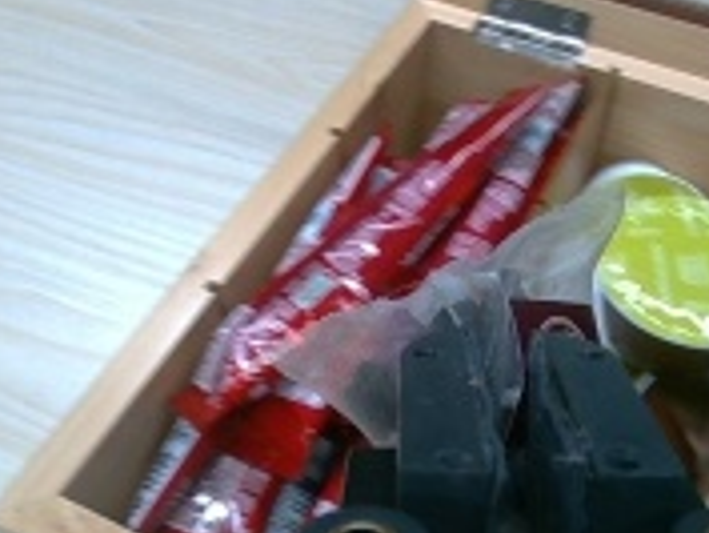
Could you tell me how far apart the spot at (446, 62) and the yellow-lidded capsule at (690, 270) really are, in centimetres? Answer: 13.6 cm.
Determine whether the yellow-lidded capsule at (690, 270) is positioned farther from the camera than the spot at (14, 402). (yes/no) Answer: No.
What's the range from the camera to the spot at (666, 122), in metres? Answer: 0.301 m.
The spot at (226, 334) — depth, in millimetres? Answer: 227 mm.
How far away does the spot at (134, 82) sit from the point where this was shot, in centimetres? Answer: 42.5 cm.
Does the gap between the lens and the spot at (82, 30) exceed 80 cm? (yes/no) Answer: No.
